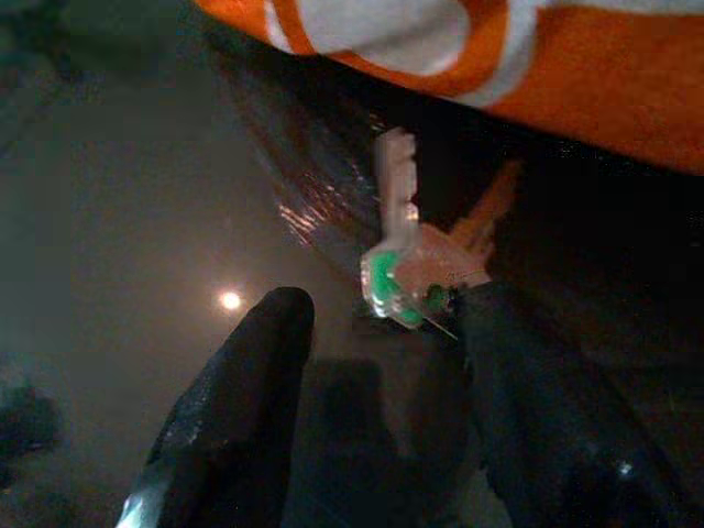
Query: Tell me if the spot at pixel (399, 254) is nearer to the camera than 4.8 centimetres. Reply YES or NO.
Result: NO
Query: In three-dimensional space, how far apart are the spot at pixel (572, 352) and the spot at pixel (398, 399)? Don't use digits.
Result: six centimetres
Query: What's nearer the camera in this picture, the spot at pixel (191, 435) or the spot at pixel (466, 304)?
Result: the spot at pixel (191, 435)
Query: Am I right that the spot at pixel (398, 399) is closer to the camera than the spot at pixel (509, 321), or not? Reply YES or NO.
Result: NO
Query: How far would I have to move to get from the spot at pixel (372, 383) to the spot at pixel (509, 321) in a straight line? Don't use digits.
Result: six centimetres
Query: distance the spot at pixel (191, 435) and the spot at pixel (466, 304)
Don't use digits.
Result: six centimetres
